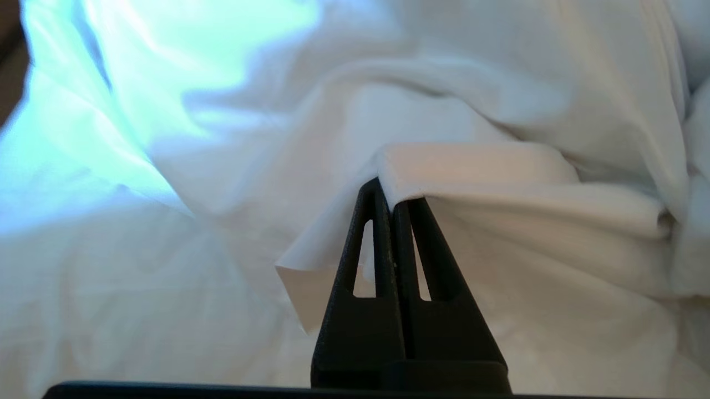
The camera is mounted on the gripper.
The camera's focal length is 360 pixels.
Could you work out the distance between the spot at pixel column 274, row 131 and the spot at pixel column 495, row 40? Use millimetres. Digits only.
149
The spot at pixel column 495, row 40 or the spot at pixel column 18, row 337, which one's closer?
spot at pixel column 495, row 40
need distance the spot at pixel column 332, row 64 to the spot at pixel column 332, row 163
Use millimetres. Digits only.
72
